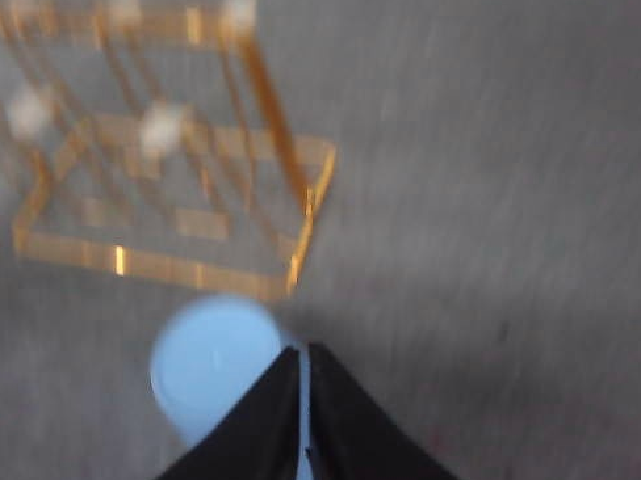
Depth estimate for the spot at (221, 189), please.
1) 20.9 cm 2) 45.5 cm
2)
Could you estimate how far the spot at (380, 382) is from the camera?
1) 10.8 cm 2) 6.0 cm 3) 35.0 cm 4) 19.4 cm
3)
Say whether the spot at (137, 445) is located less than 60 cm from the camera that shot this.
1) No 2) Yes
2)
